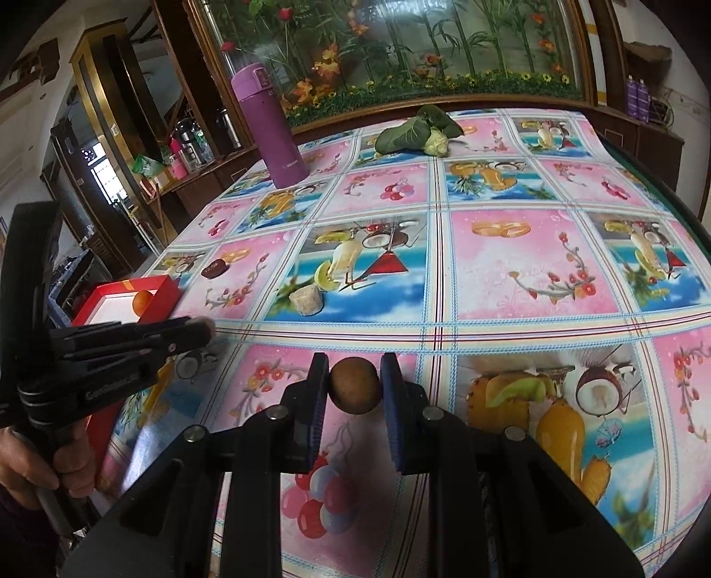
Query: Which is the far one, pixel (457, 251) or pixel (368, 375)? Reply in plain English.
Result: It's pixel (457, 251).
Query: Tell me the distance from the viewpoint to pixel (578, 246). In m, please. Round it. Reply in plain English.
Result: Looks like 0.17 m.
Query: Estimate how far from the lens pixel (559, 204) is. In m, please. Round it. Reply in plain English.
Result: Maybe 0.21 m.
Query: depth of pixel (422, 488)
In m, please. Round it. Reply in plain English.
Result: 0.10 m from the camera.
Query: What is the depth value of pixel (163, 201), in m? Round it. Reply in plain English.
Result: I'd estimate 1.66 m.
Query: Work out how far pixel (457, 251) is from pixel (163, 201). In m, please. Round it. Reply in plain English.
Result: My estimate is 2.22 m.
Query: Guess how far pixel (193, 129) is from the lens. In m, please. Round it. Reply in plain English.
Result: About 1.36 m from the camera.
